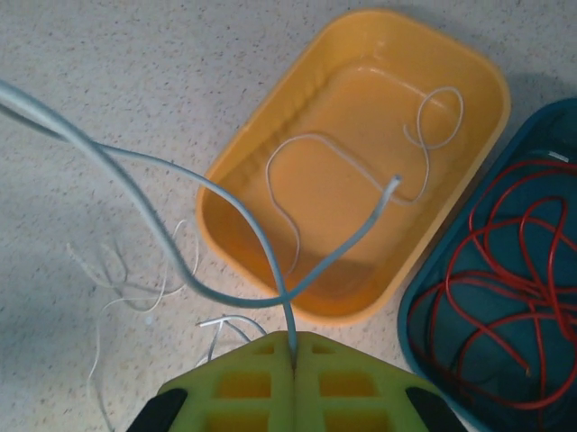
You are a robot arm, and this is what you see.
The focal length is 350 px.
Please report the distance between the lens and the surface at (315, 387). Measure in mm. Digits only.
65
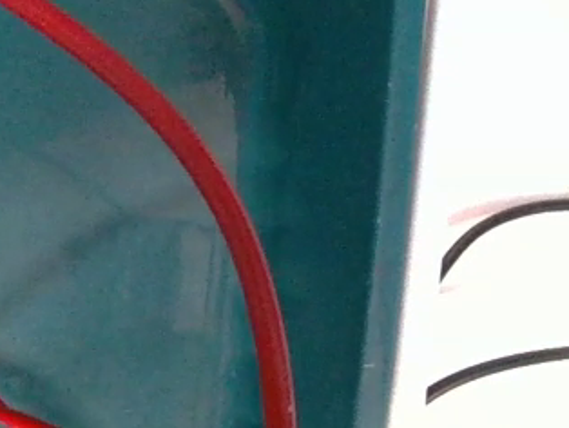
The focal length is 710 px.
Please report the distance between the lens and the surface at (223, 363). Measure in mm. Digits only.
168
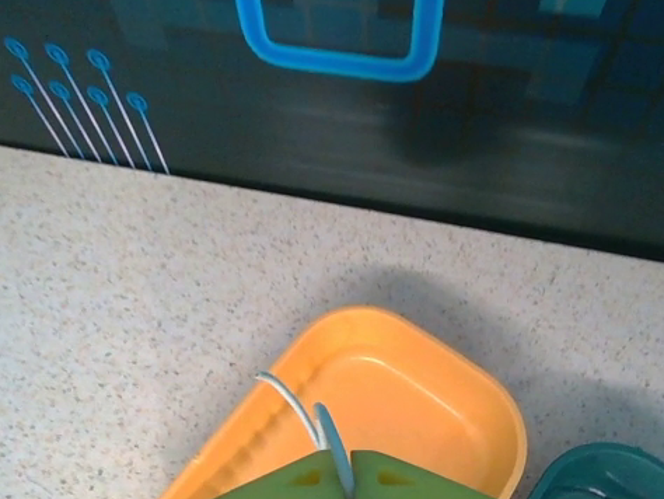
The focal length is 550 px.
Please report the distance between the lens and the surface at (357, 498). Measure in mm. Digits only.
71
